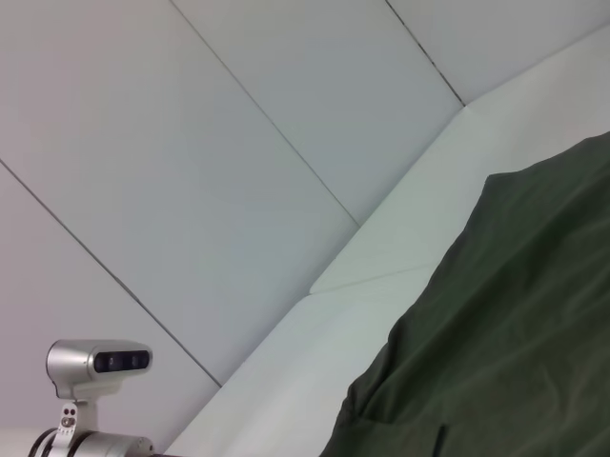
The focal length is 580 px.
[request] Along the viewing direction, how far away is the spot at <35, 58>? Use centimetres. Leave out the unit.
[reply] 84.4
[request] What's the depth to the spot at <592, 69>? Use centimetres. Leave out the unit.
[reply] 84.0
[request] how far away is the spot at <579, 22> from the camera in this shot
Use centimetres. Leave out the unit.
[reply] 98.4
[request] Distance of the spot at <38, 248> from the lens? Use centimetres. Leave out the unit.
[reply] 81.2
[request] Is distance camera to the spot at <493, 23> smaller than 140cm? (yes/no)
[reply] yes
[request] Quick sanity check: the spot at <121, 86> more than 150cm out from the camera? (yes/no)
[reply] no
